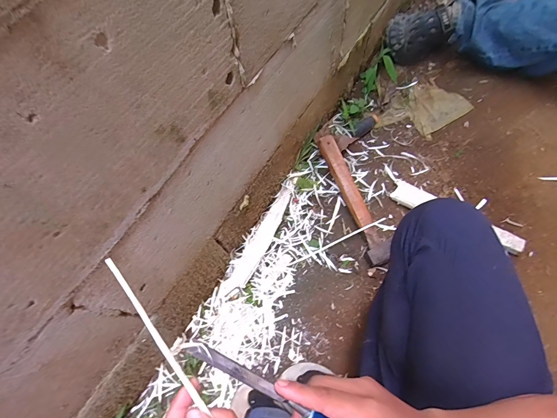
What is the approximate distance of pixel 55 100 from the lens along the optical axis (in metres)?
0.198

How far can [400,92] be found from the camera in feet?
2.822

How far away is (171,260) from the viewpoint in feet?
1.467

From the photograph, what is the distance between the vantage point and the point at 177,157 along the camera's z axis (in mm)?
339

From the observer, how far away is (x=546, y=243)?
0.629m

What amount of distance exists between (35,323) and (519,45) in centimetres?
105.7

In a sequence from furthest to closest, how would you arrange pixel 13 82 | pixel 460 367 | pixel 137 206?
pixel 460 367 → pixel 137 206 → pixel 13 82

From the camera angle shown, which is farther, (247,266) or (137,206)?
(247,266)

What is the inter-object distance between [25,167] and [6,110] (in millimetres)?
40

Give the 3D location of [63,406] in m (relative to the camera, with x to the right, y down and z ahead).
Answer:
(-0.276, 0.253, 0.400)

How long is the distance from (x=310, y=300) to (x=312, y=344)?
0.274 ft

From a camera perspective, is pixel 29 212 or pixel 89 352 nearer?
pixel 29 212

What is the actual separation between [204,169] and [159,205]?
0.253 feet

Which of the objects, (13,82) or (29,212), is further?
(29,212)

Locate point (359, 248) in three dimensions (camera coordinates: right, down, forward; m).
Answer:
(0.179, 0.087, 0.683)

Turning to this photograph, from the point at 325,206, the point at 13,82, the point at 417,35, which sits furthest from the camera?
the point at 417,35

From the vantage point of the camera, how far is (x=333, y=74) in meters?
0.658

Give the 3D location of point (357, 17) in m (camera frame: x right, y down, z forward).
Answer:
(0.157, -0.381, 0.618)

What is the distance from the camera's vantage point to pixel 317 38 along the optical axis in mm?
499

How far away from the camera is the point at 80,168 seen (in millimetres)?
240

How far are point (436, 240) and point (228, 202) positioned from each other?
1.042 ft

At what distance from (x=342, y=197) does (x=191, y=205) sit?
0.413m

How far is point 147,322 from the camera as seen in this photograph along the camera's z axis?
0.861 feet
